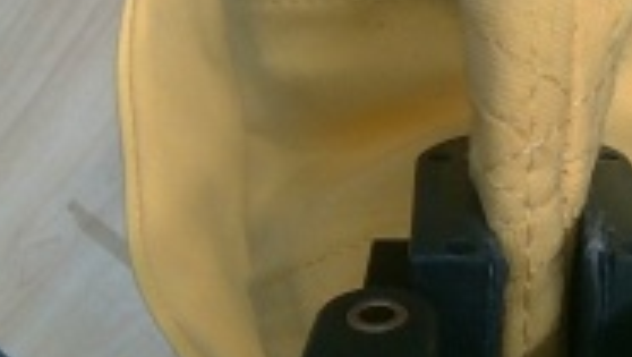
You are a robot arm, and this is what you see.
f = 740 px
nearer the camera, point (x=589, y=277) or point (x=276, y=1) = point (x=589, y=277)
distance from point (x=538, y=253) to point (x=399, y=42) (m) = 0.064
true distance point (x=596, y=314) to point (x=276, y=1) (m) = 0.092
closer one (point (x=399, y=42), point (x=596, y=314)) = point (x=596, y=314)
